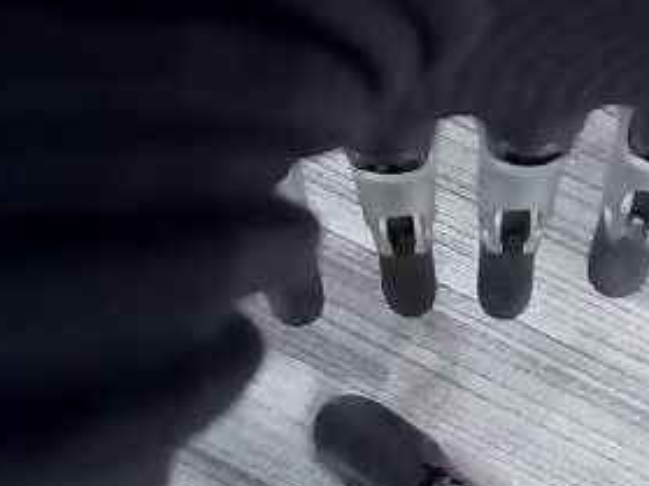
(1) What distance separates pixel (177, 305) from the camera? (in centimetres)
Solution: approximately 6.6 cm
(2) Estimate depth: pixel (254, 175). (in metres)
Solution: approximately 0.070 m
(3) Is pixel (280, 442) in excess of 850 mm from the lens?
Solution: no
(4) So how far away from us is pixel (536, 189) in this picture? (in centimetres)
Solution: approximately 18.3 cm
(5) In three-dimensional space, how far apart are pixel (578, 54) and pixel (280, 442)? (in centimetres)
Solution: approximately 53.8 cm
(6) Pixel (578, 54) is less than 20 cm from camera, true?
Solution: yes
